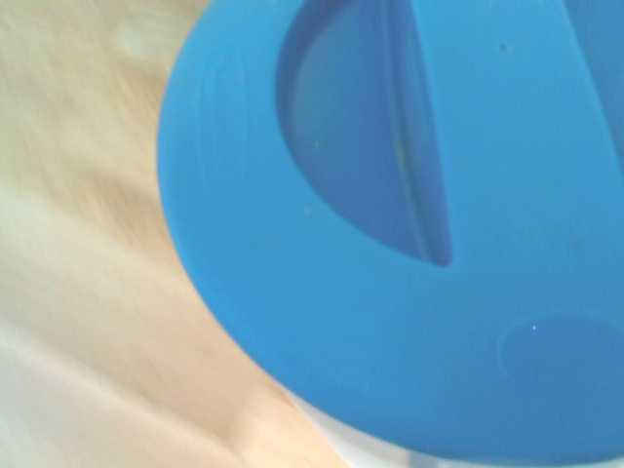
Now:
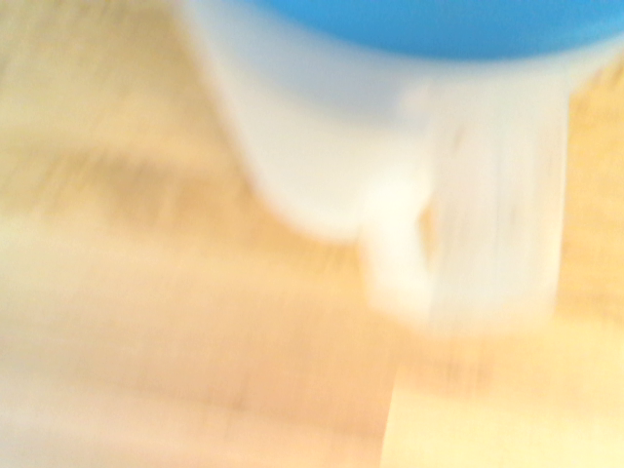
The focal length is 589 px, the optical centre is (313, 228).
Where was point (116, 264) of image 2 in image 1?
[91, 255]
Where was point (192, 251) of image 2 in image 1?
[140, 258]
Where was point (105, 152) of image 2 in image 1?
[105, 184]
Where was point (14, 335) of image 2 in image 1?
[17, 283]
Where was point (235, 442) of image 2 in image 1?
[132, 386]
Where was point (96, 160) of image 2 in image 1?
[97, 187]
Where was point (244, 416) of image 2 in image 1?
[142, 371]
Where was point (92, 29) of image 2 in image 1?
[118, 106]
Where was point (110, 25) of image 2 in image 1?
[130, 106]
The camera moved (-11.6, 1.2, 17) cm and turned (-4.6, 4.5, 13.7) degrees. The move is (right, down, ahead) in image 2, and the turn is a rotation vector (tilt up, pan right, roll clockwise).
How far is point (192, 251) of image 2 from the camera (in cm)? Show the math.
Same point in image 1: (140, 258)
Lens distortion: small
Corrected for the turn = (140, 258) rotated by (4.6, -4.5, -13.7) degrees = (96, 258)
Disparity in x = 96 − 192 = -96 px
Pixels from centre = 96 − 313 = -217 px
Depth = (focal length × move right − pixels from centre × move ahead) / disparity = (589 × (-11.6) − (-217) × 17) / (-96) = (-6832.4 − (-3689)) / (-96) = -3143.4 / (-96) = 32.7 cm
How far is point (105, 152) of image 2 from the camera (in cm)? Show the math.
Same point in image 1: (105, 184)
Lens distortion: small
Corrected for the turn = (105, 184) rotated by (4.6, -4.5, -13.7) degrees = (40, 193)
Disparity in x = 40 − 105 = -65 px
Pixels from centre = 40 − 313 = -273 px
Depth = (focal length × move right − pixels from centre × move ahead) / disparity = (589 × (-11.6) − (-273) × 17) / (-65) = (-6832.4 − (-4641)) / (-65) = -2191.4 / (-65) = 33.7 cm
